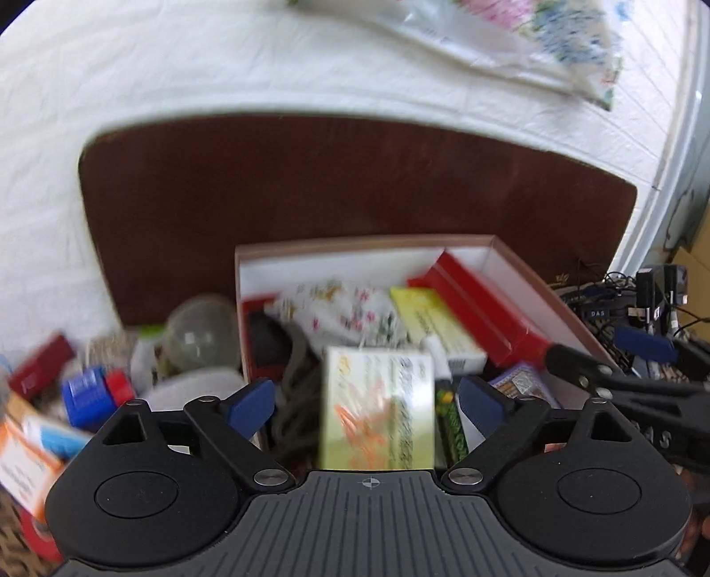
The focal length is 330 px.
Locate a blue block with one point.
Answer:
(84, 394)

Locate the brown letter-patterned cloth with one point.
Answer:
[10,528]

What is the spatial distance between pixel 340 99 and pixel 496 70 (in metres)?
0.17

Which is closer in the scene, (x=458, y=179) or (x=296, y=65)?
(x=296, y=65)

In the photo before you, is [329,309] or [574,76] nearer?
[329,309]

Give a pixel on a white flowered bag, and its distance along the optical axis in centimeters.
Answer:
(341, 310), 23.5 centimeters

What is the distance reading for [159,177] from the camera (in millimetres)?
217

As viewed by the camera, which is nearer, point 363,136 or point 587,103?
point 363,136

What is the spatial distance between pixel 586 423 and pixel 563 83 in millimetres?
417

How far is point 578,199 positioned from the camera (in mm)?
424

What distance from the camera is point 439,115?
0.30 m

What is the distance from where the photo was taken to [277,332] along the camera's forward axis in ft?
0.95

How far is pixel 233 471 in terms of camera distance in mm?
63

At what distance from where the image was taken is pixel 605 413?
76 millimetres

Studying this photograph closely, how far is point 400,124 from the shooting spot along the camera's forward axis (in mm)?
270

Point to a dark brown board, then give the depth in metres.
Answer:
[311, 177], 0.273 metres

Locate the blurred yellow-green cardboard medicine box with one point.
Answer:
(376, 408)

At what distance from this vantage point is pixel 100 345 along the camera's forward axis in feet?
0.85

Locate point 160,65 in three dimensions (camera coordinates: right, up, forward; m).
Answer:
(-0.163, 0.186, 0.172)

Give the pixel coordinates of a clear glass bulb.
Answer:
(199,333)

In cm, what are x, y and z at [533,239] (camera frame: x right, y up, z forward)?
(24.1, 9.0, 43.8)

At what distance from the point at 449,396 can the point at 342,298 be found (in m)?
0.10

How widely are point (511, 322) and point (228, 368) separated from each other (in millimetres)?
255
